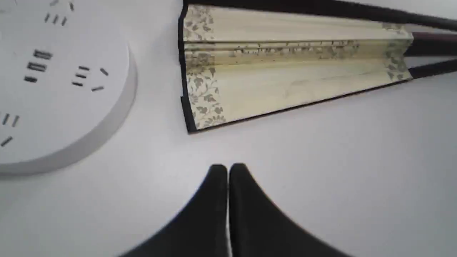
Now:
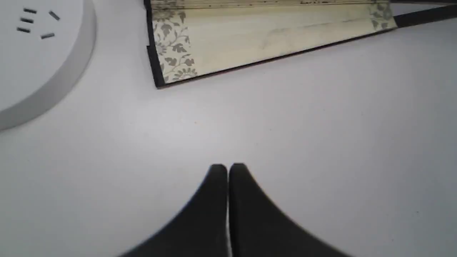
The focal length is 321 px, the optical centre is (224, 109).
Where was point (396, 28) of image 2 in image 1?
[412, 79]
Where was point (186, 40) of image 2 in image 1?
[216, 91]
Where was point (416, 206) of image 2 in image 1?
out of view
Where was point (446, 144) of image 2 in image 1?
out of view
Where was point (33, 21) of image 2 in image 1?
[85, 76]
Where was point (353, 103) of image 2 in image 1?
[375, 149]
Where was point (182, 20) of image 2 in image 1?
[212, 74]
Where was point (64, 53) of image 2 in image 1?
[111, 102]
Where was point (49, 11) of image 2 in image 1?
[100, 68]
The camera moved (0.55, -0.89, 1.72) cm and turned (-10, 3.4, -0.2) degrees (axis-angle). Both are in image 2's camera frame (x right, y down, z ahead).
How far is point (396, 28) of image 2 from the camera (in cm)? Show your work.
Same point in image 1: (412, 79)
Lens distortion: small
Without the rotation = (412, 79) rotated by (10, -3.4, 0.2) degrees = (393, 24)
Parallax in y = 24 - 28 = -4 px, too small to triangulate
Estimated depth: about 26.5 cm
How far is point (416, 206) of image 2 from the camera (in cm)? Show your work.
Same point in image 1: out of view, so can't triangulate
Estimated depth: about 24.1 cm
